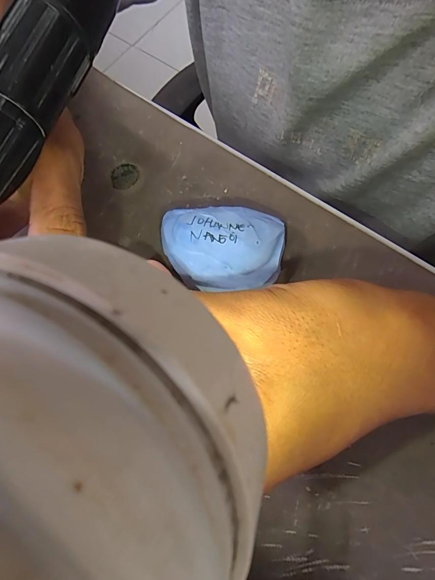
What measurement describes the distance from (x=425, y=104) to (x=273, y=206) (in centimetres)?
8.7

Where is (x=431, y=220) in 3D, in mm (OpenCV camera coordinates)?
(131, -43, 200)

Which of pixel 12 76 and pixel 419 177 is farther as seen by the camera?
pixel 419 177

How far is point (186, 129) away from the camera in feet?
0.698

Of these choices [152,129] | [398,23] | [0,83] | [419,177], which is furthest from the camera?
[152,129]

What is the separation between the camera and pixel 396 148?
0.581 ft

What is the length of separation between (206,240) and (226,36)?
170 millimetres

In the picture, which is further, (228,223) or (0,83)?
(228,223)

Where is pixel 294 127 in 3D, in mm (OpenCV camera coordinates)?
(50, -105, 212)

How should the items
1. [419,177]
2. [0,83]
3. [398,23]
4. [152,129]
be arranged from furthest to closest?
[152,129] → [419,177] → [398,23] → [0,83]

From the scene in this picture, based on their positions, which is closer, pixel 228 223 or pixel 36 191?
pixel 36 191

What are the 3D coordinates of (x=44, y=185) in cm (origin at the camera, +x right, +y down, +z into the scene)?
(-6.6, -4.0, 12.4)

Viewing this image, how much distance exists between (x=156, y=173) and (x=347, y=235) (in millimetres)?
122

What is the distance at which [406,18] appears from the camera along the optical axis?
0.137m

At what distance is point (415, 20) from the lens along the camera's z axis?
0.135 metres

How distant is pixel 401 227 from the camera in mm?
225

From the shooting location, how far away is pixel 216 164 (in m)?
0.205

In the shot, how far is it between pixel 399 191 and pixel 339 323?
5.80 inches

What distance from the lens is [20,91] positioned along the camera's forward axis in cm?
10.9

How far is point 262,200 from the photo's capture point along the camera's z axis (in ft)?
0.645

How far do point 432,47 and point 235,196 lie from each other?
4.37 inches

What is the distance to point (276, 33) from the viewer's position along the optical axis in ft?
0.628

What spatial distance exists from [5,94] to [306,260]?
15.0cm
